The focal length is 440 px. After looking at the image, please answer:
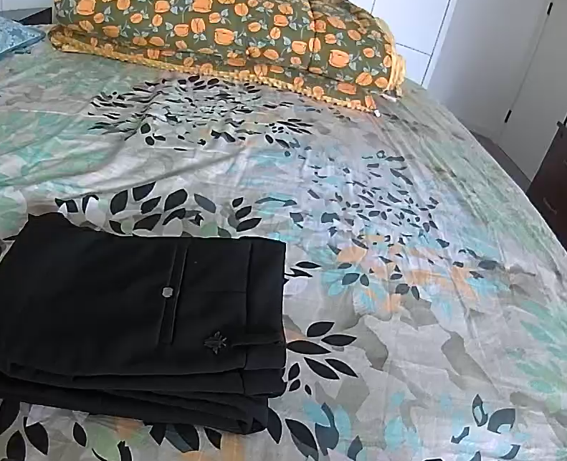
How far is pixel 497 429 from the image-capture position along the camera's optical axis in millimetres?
408

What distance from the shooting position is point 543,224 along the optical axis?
0.901 metres

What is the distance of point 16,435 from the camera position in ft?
0.925

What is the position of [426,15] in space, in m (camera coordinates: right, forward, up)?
(0.804, 2.150, 1.218)

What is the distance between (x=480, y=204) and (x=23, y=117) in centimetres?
94.4

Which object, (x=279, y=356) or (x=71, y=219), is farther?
(x=71, y=219)

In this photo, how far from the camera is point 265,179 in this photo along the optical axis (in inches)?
28.13

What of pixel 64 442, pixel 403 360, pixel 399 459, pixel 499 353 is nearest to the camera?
pixel 64 442

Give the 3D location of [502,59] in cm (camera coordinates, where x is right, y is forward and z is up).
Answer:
(158.0, 273.5, 130.5)

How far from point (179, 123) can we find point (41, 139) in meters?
0.267

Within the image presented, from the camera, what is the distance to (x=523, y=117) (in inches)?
110.93

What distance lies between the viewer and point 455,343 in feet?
1.670

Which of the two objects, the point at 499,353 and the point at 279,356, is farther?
the point at 499,353

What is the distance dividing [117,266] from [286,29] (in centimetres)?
84.0

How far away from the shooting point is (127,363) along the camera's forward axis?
32.1 cm

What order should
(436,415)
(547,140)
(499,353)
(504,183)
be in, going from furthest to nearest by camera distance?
(547,140), (504,183), (499,353), (436,415)

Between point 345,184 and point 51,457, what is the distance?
622mm

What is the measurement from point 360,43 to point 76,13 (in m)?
0.715

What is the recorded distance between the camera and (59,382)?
0.305m

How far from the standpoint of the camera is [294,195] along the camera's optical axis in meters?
0.693

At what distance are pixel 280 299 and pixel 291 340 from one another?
2.54 inches

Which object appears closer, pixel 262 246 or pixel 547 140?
pixel 262 246

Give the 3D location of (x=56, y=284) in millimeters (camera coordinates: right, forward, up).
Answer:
(-220, 387, -46)
